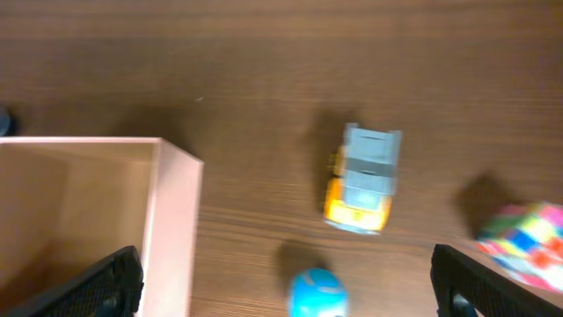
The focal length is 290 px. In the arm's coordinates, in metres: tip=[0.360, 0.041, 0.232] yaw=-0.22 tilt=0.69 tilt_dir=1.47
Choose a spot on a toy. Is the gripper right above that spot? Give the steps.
Toy: pixel (361, 192)
Spot straight below the gripper: (300, 240)
Offset right in the image: about 0.060 m
Offset up in the image: about 0.047 m
Image right, in the arm's axes = (cos(yaw), sin(yaw)) = (cos(-0.22), sin(-0.22)) = (0.976, -0.218)
Image up, in the arm's axes = (-sin(yaw), cos(yaw)) = (0.218, 0.976)
Move = offset right * image right + offset up * image up = 0.060 * (0.976, -0.218) + 0.047 * (0.218, 0.976) = (0.069, 0.033) m
New position = tip + move = (0.360, 0.041) + (0.069, 0.033) = (0.429, 0.074) m
Distance to move = sqrt(0.069^2 + 0.033^2) = 0.076 m
Lined up (within 0.02 m)? 0.076 >= 0.02, so no
